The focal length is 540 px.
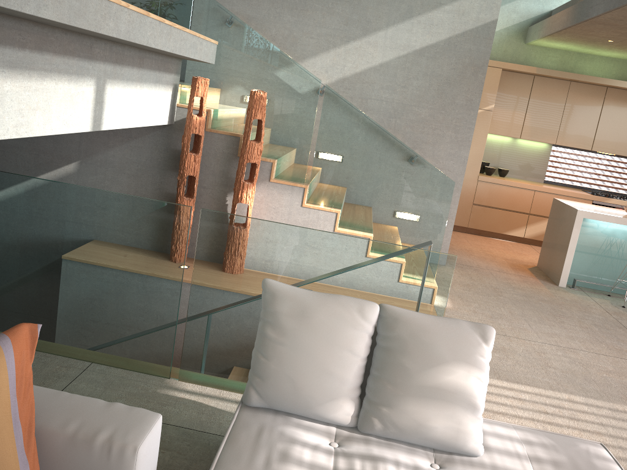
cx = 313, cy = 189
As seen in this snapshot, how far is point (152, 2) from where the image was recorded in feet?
12.3

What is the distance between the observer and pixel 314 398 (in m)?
2.09

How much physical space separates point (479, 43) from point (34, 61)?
4.55 meters

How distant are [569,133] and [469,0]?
3.34m

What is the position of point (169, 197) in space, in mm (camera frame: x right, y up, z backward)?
(-1314, -77, -4953)

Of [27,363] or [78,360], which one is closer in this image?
[27,363]

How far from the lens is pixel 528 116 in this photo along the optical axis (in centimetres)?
806

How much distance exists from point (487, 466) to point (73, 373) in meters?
2.11

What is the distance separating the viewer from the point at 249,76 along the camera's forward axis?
4797 millimetres

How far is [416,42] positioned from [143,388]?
4507 mm

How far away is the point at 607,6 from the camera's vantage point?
5.45 metres

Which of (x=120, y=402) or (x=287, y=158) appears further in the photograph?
(x=287, y=158)

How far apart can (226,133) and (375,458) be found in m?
3.36

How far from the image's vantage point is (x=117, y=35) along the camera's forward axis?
2.89 metres

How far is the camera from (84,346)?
300cm

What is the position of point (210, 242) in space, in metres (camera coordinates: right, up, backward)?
(-0.54, -0.27, -2.83)

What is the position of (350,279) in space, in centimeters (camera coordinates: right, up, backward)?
(19, -47, -279)

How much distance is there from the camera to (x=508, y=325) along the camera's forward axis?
15.2 ft

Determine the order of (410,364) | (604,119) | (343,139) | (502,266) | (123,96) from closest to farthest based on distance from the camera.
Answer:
(410,364), (123,96), (343,139), (502,266), (604,119)

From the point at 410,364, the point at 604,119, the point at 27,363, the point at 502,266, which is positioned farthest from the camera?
the point at 604,119

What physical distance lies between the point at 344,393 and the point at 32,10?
195cm

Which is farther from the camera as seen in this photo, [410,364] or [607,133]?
[607,133]

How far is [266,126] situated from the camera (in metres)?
4.85
